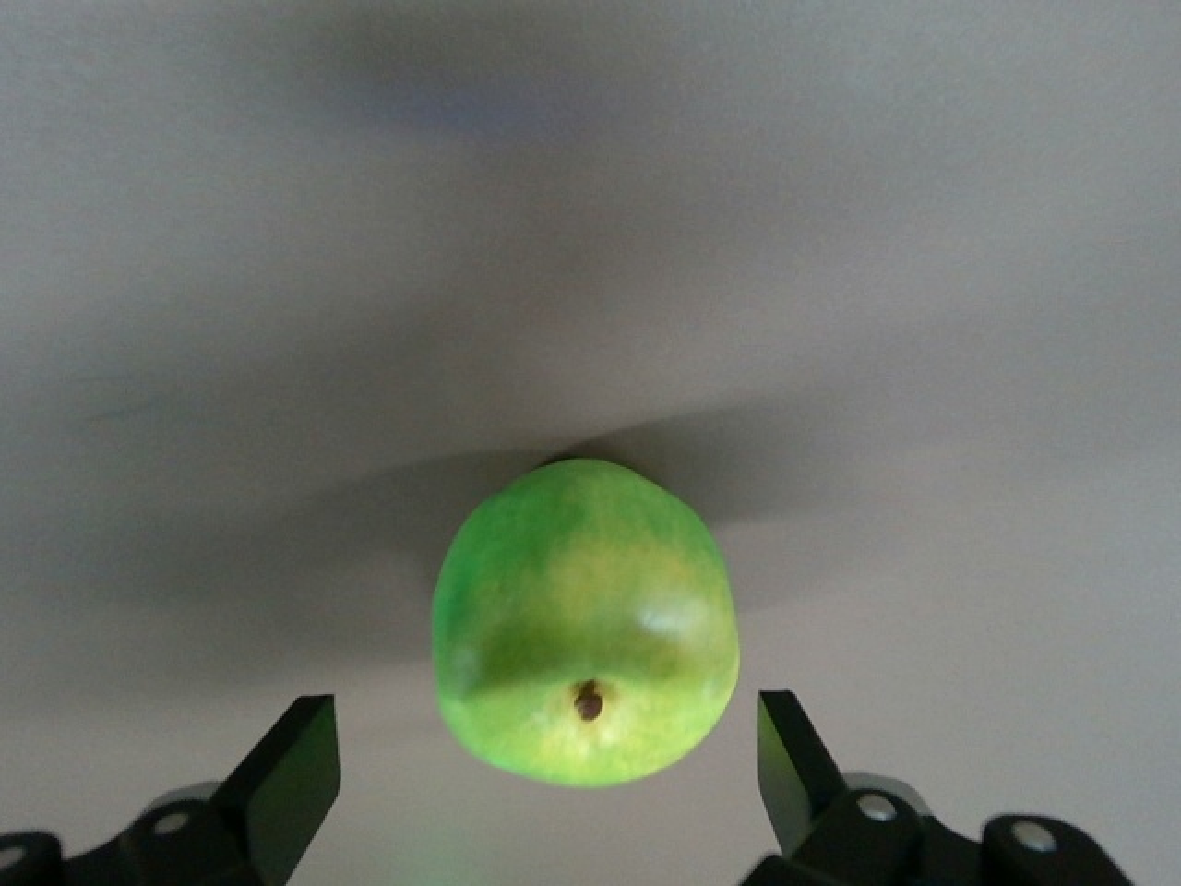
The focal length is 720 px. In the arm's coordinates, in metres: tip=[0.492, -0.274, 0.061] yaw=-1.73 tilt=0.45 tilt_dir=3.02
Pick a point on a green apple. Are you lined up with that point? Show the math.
Green apple: pixel (585, 619)
Spot straight below the gripper: (548, 698)
Gap right in the picture ≈ 0.010 m
Gap up in the picture ≈ 0.021 m
Picture right, in the arm's axes = (cos(yaw), sin(yaw)) = (cos(-1.73), sin(-1.73)) = (-0.159, -0.987)
Picture up, in the arm's axes = (-sin(yaw), cos(yaw)) = (0.987, -0.159)
Move = gap right * picture right + gap up * picture up = 0.010 * (-0.159, -0.987) + 0.021 * (0.987, -0.159) = (0.019, -0.013) m
New position = tip + move = (0.492, -0.274) + (0.019, -0.013) = (0.511, -0.287) m
Distance to move = sqrt(0.019^2 + (-0.013)^2) = 0.023 m
Lined up (within 0.02 m)? 0.023 >= 0.02, so no
